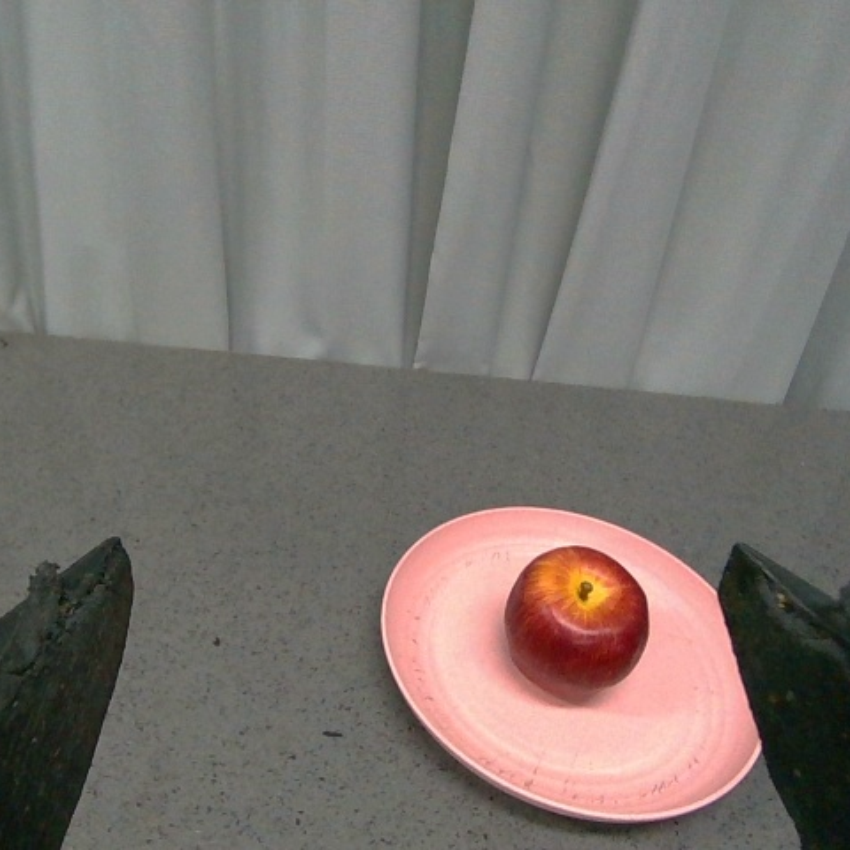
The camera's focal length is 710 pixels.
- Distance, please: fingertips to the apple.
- Close to 30.8 cm.
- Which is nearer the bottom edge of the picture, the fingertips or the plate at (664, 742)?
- The plate at (664, 742) is closer to the bottom edge than the fingertips.
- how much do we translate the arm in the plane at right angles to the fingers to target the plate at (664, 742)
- Adjust 16.4 cm right and 27.8 cm down.
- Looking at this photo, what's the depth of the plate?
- It's 39.2 cm away.
